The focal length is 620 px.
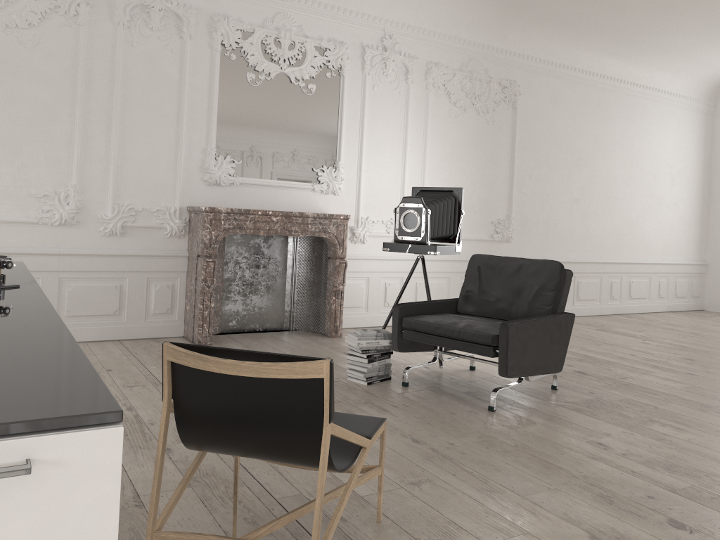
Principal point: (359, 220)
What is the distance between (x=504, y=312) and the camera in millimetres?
4688

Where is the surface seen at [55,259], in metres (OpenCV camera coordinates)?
(-2.60, 0.33, 5.30)

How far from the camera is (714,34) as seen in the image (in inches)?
314

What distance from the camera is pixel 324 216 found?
6115 mm

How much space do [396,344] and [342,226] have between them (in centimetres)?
196

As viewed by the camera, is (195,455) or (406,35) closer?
(195,455)

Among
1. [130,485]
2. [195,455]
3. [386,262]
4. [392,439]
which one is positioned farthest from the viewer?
[386,262]

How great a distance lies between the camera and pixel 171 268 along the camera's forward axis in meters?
5.81

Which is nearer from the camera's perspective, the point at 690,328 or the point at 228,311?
the point at 228,311

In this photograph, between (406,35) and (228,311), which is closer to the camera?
(228,311)

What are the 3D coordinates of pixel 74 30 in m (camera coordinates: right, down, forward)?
(-2.46, -1.63, 5.35)

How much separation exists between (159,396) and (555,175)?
626 cm

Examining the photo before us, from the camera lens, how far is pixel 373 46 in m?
6.92

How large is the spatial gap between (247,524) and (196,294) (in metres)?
3.46

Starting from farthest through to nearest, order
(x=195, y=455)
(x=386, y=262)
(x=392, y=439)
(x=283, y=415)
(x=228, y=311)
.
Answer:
(x=386, y=262) → (x=228, y=311) → (x=392, y=439) → (x=195, y=455) → (x=283, y=415)

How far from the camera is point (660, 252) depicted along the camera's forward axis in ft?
32.0

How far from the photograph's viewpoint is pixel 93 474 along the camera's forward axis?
861mm

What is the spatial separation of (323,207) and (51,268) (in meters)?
2.67

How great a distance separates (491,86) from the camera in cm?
782

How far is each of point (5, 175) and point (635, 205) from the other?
8296 mm

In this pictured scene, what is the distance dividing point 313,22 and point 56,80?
259 cm

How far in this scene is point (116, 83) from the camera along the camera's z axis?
5.52 metres

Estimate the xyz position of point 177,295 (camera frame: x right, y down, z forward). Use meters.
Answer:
(-1.72, 0.71, 5.86)
